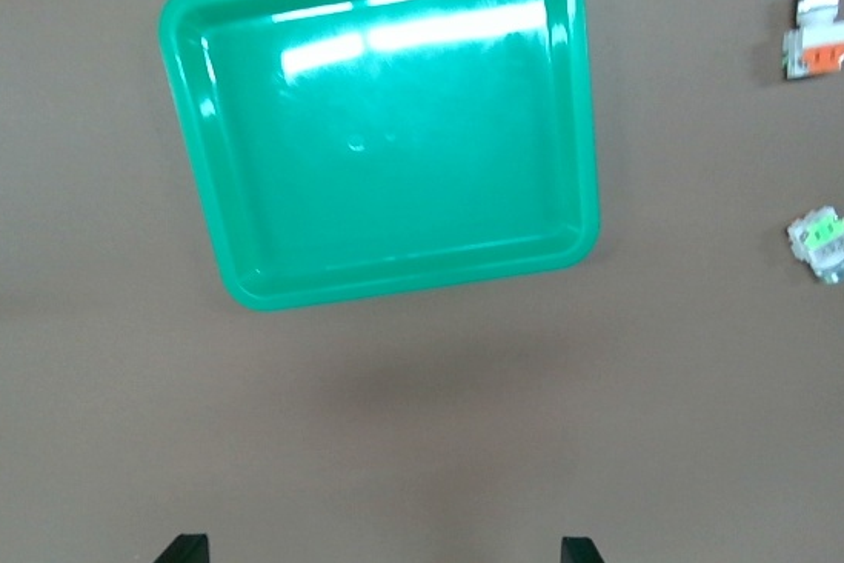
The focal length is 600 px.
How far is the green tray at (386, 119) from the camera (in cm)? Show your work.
Physical size ~ 32.7 cm
Opposite edges: (189, 152), (589, 91)
Size in the image = sqrt((589 - 189)**2 + (152 - 91)**2) = 405 px
Depth = focal length * physical size / size in the image = 600 * 32.7 / 405 = 48.4 cm
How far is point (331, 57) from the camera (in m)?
0.490
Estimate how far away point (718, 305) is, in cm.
55.4
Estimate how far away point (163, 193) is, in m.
0.527
